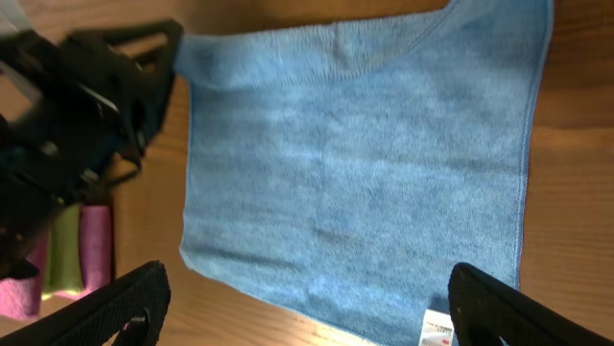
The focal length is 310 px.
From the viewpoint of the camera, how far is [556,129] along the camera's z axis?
0.20m

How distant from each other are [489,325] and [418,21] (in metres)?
0.22

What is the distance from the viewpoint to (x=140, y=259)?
1.208ft

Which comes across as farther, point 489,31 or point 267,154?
point 267,154

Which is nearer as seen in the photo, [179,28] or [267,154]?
[179,28]

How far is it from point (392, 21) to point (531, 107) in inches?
4.55

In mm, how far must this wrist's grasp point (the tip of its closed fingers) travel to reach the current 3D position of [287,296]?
198

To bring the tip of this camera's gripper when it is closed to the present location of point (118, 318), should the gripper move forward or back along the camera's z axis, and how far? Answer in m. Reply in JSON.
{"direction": "back", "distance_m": 0.024}

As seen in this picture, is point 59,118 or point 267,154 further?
point 267,154

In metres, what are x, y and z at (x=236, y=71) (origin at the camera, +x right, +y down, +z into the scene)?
(-0.064, -0.095, 0.295)

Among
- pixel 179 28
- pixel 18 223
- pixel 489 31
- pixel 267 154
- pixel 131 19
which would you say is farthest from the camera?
pixel 131 19

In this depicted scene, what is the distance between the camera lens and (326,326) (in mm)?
265

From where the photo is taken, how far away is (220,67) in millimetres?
300

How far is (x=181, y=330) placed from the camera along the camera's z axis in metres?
0.34

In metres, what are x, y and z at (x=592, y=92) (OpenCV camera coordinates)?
(0.176, -0.048, 0.188)

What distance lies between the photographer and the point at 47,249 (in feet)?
1.12

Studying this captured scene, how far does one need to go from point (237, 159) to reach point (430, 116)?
17.8 centimetres

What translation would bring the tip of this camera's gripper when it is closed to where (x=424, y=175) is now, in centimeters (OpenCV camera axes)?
(8.9, -3.2, 13.5)

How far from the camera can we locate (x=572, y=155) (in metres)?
0.19

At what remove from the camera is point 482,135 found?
21.4 centimetres

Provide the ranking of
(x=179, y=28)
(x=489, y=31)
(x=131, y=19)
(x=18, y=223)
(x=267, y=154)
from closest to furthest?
1. (x=18, y=223)
2. (x=489, y=31)
3. (x=179, y=28)
4. (x=267, y=154)
5. (x=131, y=19)

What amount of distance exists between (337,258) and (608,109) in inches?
7.94

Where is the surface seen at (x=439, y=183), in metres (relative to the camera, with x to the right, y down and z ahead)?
(0.098, 0.008, 0.225)

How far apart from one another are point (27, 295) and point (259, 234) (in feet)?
0.85

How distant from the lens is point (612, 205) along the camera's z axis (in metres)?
0.18

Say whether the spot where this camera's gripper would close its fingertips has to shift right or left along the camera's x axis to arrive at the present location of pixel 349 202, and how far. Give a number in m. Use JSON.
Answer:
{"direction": "right", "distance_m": 0.037}

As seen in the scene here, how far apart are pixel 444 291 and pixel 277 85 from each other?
0.22 m
